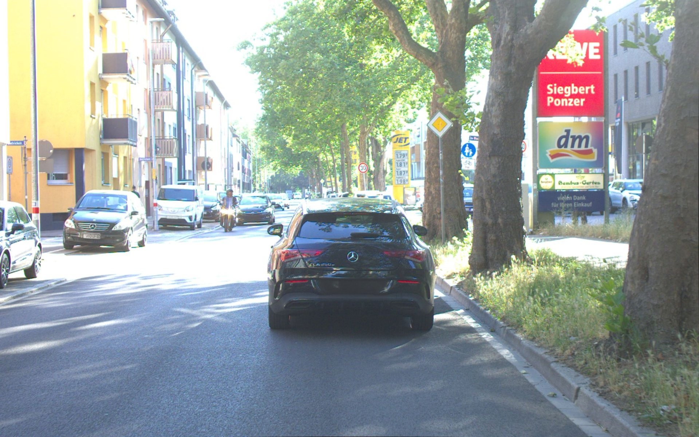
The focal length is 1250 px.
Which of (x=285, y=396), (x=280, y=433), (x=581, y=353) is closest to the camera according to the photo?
(x=280, y=433)

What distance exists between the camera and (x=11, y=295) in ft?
62.5

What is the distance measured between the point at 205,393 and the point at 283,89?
70.7 meters

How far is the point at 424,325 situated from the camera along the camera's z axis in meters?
13.0

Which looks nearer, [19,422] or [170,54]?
[19,422]

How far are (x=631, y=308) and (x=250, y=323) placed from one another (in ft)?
18.6

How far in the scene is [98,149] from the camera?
52590 mm

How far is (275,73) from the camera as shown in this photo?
228 feet

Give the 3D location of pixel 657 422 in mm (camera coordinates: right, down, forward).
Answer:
(1888, 1261, 7584)

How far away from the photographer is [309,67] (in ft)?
218

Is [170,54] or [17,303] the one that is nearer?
[17,303]

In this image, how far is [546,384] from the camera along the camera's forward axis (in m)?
10.1

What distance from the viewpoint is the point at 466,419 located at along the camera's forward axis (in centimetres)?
848

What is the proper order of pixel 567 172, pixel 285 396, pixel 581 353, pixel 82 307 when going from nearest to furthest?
1. pixel 285 396
2. pixel 581 353
3. pixel 82 307
4. pixel 567 172

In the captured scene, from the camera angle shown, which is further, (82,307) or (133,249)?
(133,249)

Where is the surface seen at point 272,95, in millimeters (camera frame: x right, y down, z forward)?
(-4782, -7518, 79677)

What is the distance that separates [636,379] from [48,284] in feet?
46.7

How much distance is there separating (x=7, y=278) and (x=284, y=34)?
50.6 metres

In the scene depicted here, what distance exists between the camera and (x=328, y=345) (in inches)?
485

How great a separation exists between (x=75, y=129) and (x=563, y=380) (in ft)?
140

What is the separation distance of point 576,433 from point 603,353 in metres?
1.72

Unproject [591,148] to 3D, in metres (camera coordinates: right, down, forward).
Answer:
(7.27, -1.96, 37.18)

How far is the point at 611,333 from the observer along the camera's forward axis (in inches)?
415
